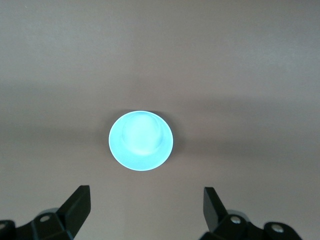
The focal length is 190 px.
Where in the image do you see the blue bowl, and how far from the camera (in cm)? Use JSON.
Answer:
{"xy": [141, 140], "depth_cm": 40.4}

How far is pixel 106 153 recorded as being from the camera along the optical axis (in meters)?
0.41

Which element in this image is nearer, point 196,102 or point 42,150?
point 196,102

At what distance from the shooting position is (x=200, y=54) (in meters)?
0.36

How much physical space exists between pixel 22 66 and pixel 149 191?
1.190ft

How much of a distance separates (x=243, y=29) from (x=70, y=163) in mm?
441

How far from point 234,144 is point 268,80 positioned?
14.4 centimetres

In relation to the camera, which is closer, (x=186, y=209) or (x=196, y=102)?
(x=196, y=102)

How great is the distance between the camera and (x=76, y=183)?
0.43 meters

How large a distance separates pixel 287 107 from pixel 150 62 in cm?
28.8

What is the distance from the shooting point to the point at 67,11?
1.119 feet

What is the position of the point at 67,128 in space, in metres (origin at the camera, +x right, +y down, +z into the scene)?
(-0.194, 0.017, 0.399)

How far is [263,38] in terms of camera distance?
0.35 m

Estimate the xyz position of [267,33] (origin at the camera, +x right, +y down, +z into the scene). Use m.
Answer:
(0.195, -0.160, 0.350)

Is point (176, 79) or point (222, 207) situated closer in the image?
point (222, 207)

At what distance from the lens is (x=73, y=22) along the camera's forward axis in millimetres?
346

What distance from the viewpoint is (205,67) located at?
0.37 meters

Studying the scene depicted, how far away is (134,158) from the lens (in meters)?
0.40
